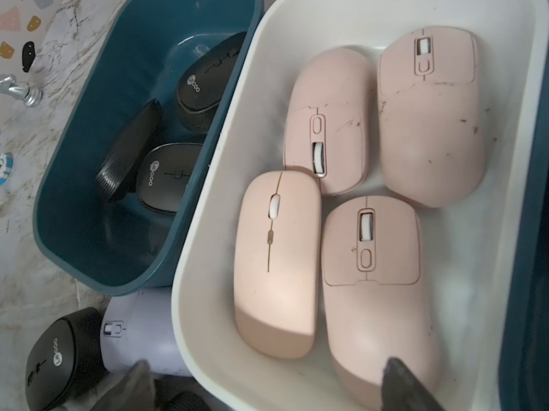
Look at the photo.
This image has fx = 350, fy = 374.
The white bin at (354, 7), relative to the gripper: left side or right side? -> right
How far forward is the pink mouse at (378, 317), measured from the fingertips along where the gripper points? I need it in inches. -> 2.7 inches
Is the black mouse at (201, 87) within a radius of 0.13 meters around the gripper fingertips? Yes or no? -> no
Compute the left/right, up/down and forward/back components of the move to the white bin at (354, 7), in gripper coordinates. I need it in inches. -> right by 2.2 inches, up by 3.1 inches, forward by 7.9 inches
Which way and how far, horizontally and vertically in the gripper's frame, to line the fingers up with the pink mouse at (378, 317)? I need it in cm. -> right by 5.5 centimeters, down by 5.0 centimeters
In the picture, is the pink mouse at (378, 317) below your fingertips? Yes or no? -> no
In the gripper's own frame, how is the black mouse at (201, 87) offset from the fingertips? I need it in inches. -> left by 2.3 inches, up by 0.9 inches, forward by 9.2 inches
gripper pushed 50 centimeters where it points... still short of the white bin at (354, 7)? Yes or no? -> no
